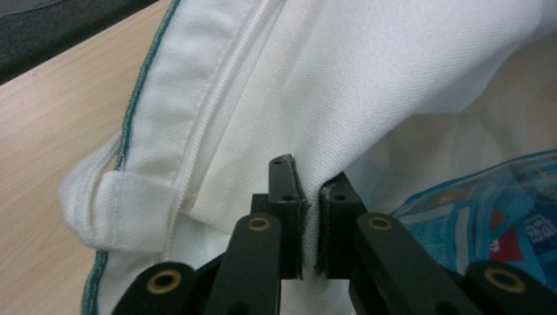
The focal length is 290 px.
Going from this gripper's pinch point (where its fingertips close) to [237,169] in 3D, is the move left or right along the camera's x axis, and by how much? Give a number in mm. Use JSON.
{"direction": "left", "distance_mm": 39}

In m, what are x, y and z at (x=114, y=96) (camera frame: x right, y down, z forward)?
(-0.172, -0.064, 0.297)

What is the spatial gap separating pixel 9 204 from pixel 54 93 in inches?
4.58

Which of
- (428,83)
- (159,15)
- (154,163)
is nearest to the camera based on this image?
(428,83)

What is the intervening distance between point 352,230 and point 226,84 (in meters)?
0.147

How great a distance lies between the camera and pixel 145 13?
0.361 meters

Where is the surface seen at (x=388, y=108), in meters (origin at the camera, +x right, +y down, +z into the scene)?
(0.037, -0.017, 0.096)

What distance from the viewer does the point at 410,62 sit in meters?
0.097

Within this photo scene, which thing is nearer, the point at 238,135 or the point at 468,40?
the point at 468,40

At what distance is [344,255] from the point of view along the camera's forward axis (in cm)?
8.1

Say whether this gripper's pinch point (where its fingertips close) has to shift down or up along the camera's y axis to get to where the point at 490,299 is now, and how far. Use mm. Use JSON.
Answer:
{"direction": "down", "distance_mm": 19}

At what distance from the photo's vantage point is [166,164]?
191mm

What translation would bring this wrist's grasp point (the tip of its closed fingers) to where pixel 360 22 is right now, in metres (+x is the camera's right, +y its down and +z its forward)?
(0.025, -0.064, 0.005)

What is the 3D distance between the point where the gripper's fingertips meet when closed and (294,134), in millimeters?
46

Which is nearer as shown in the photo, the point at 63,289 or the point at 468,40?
the point at 468,40

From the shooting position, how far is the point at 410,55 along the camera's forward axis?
3.85 inches

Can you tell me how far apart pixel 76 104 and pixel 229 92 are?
19.1 centimetres

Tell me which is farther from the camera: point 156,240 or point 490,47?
point 156,240

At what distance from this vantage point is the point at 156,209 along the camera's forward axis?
188mm

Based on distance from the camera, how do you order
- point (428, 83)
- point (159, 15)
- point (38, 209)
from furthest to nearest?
1. point (159, 15)
2. point (38, 209)
3. point (428, 83)

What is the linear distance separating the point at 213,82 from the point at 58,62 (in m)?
0.229

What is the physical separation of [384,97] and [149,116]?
147 millimetres

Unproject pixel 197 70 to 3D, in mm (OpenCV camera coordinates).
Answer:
(-54, -59, 191)

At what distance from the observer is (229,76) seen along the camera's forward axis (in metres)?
0.196

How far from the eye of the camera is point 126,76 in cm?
31.1

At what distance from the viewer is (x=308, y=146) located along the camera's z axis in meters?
0.116

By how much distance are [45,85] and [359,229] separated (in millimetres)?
352
